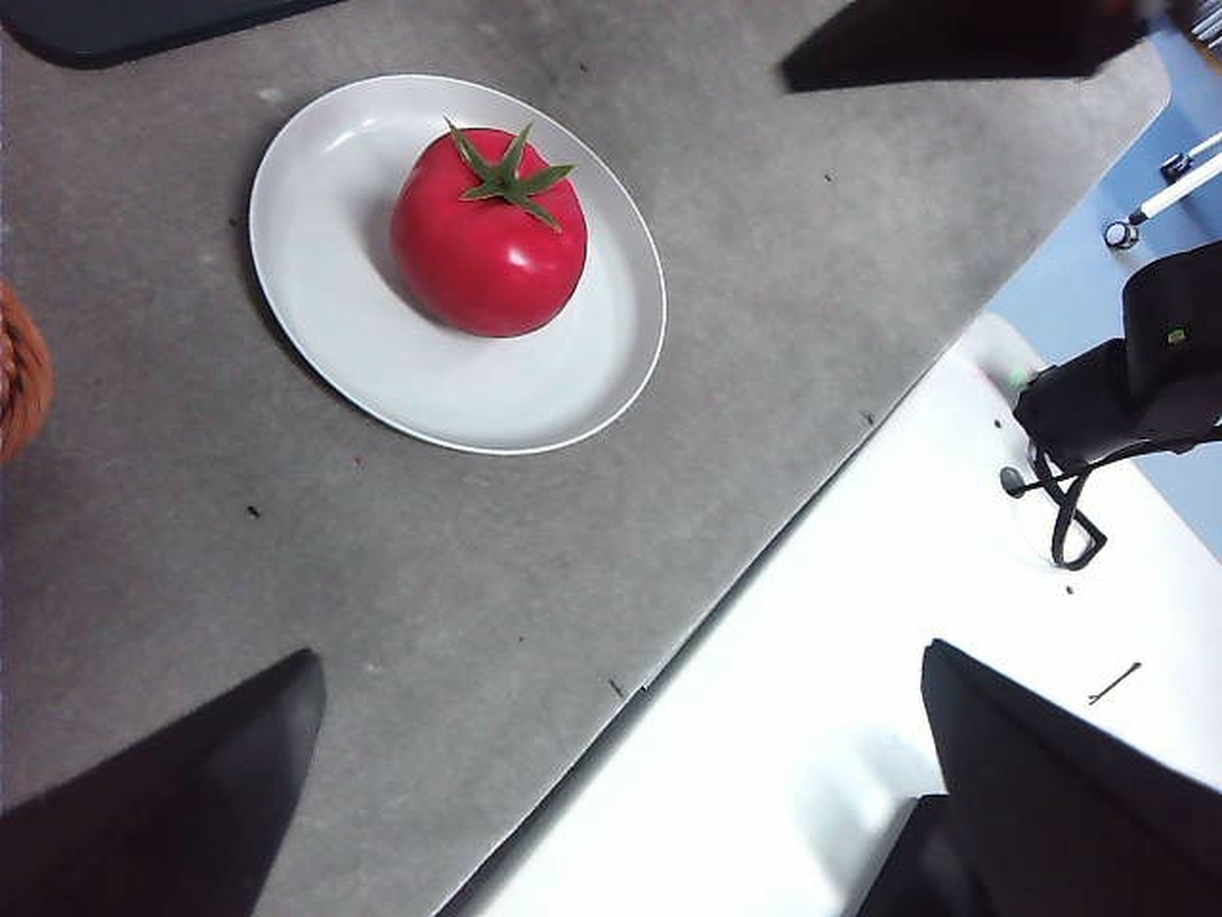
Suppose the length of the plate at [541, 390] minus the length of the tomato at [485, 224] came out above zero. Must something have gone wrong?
No.
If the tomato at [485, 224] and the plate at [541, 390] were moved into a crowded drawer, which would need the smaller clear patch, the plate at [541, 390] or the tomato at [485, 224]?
The tomato.
